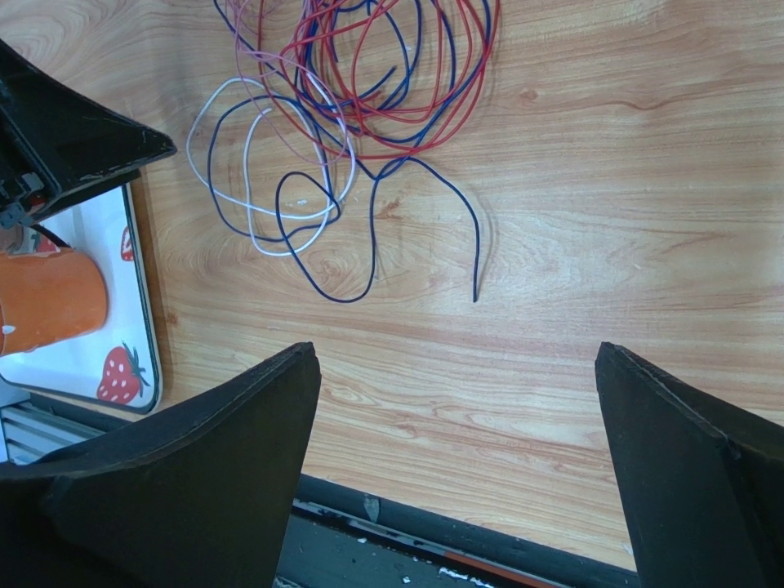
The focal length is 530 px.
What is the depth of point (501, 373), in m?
0.312
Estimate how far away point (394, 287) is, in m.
0.339
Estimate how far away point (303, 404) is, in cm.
13.3
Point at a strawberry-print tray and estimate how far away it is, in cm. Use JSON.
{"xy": [100, 366], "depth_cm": 53.8}
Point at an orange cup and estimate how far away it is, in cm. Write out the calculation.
Position in the image: (34, 299)
Edge pixels: (24, 254), (42, 344)
Apparent size = sqrt((42 - 24)^2 + (344 - 254)^2) = 92 px
True size ≈ 8.2 cm
Distance = focal length * true size / apparent size = 530 * 8.2 / 92 = 47.2 cm
